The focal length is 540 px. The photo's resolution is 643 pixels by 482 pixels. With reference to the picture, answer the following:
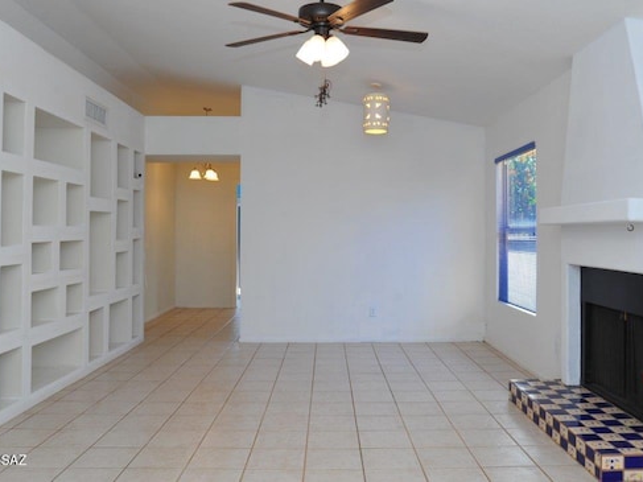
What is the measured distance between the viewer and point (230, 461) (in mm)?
3008

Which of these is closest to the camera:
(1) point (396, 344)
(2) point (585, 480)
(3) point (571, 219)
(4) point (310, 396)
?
(2) point (585, 480)

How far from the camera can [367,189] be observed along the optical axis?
6.39m

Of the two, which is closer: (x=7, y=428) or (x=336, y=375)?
(x=7, y=428)

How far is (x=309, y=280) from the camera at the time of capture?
251 inches

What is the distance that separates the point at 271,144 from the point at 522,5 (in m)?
3.68

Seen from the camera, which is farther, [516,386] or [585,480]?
[516,386]

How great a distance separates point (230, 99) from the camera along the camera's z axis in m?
7.32

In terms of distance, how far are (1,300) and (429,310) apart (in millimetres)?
4303

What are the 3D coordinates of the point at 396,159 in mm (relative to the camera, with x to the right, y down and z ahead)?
(901, -977, 6383)

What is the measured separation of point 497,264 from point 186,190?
5715mm

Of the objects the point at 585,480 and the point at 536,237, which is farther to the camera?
the point at 536,237

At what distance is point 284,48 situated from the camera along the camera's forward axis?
4974mm

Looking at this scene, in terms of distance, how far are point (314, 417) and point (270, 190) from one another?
3.28m

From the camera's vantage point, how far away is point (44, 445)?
329 centimetres

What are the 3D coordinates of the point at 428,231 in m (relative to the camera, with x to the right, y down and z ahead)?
(1.28, -0.11, 6.36)

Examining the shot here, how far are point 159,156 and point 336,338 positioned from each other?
120 inches

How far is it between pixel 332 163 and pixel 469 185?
1664mm

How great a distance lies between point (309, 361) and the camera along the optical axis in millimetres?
5448

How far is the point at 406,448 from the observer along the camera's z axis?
3.16m

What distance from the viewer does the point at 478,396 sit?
4.16 m

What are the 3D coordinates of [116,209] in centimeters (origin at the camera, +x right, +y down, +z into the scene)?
(-214, -33, 576)

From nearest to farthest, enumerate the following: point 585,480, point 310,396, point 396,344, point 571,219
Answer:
point 585,480 → point 571,219 → point 310,396 → point 396,344
